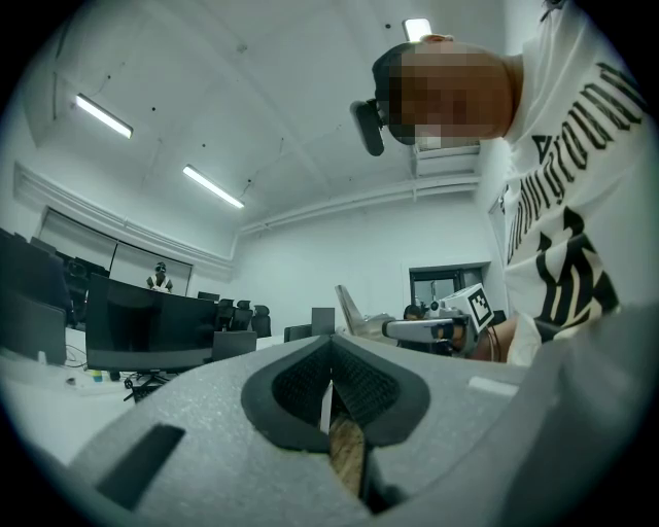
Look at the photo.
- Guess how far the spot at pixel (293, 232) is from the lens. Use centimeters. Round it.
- approx. 337 centimeters
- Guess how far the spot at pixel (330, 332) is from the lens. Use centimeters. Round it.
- approx. 199 centimeters
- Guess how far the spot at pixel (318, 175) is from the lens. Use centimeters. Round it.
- approx. 254 centimeters
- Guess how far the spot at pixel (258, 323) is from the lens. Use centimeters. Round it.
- approx. 208 centimeters
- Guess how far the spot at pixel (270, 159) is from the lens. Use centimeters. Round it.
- approx. 231 centimeters
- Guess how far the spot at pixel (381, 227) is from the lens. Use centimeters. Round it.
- approx. 252 centimeters
